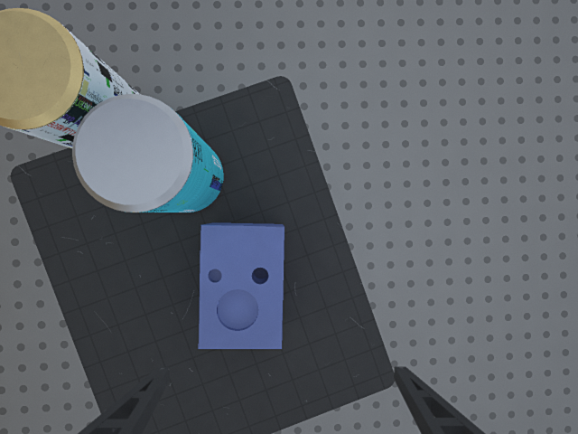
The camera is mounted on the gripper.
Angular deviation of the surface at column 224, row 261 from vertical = 90°
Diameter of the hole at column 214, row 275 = 0.01 meters
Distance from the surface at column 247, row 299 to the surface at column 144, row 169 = 0.13 meters
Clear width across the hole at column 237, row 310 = 0.03 meters
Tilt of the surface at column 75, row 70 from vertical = 46°
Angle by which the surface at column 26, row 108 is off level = 0°
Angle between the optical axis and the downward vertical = 3°
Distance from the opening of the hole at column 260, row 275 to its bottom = 0.02 meters
